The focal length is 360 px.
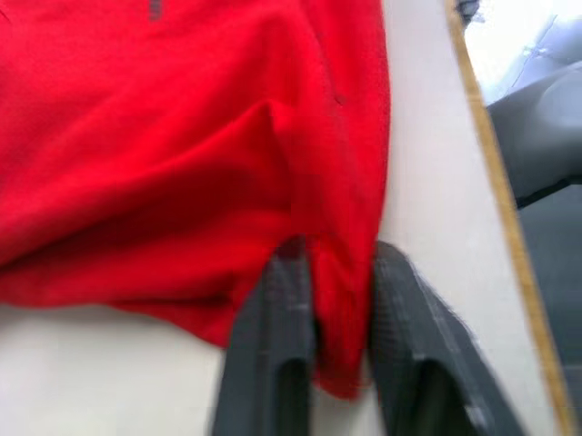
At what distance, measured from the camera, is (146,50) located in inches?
5.27

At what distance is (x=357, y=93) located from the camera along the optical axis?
0.343ft

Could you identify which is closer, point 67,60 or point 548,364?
point 548,364

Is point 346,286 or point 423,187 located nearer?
point 346,286

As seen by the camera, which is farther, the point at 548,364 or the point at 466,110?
the point at 466,110

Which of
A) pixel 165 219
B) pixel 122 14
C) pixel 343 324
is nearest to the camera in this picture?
pixel 343 324

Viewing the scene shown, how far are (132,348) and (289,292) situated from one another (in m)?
0.060

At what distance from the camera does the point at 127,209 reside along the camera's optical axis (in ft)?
0.314

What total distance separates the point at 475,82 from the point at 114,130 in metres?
0.121

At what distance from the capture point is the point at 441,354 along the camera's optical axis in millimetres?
60

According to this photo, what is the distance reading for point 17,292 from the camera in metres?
0.097

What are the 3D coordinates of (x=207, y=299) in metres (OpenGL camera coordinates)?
(-0.022, -0.022, -0.095)

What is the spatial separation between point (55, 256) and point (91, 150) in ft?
0.107

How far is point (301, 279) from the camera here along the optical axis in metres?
0.069

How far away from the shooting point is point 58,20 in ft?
0.480

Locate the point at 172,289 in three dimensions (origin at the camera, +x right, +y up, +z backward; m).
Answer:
(-0.031, -0.019, -0.093)

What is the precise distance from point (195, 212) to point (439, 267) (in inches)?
2.71

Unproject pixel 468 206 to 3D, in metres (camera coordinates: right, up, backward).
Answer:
(0.052, 0.003, -0.104)

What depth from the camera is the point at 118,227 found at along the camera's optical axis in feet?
0.325

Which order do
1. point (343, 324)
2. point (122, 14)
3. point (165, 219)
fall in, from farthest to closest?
point (122, 14)
point (165, 219)
point (343, 324)

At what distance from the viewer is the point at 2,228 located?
0.092 meters

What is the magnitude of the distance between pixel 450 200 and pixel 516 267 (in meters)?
0.025

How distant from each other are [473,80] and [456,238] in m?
0.061
